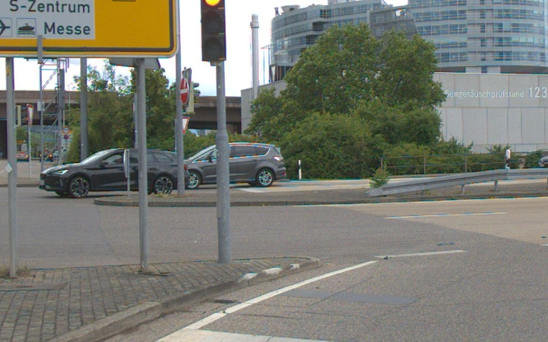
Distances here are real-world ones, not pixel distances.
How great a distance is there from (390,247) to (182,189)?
533 inches

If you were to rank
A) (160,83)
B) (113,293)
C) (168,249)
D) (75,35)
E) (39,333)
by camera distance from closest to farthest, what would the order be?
(39,333)
(113,293)
(75,35)
(168,249)
(160,83)

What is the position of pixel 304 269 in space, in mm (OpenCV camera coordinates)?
(391, 1175, 11148)

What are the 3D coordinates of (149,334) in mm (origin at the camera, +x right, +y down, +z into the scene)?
(-990, 1240, 7201)

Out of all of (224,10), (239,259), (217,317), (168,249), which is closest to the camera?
(217,317)

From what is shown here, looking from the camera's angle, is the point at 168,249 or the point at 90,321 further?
the point at 168,249

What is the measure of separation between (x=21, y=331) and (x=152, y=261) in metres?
5.66

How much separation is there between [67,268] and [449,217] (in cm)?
980

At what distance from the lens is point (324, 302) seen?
8638 mm

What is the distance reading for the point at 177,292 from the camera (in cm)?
864

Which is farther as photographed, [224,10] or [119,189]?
[119,189]

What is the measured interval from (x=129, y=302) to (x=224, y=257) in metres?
5.05

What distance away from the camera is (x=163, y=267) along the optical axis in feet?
35.8

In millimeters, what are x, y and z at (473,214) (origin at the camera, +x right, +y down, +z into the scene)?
(4481, 940, 19761)

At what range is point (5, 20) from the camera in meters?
9.89

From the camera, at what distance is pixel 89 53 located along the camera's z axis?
1014cm

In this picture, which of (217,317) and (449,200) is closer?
(217,317)

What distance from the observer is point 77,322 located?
7.19 m

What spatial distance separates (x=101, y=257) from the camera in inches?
510

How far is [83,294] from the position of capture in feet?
29.8

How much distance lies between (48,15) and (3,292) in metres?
2.97

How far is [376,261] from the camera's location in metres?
12.2

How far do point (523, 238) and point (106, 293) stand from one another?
838cm
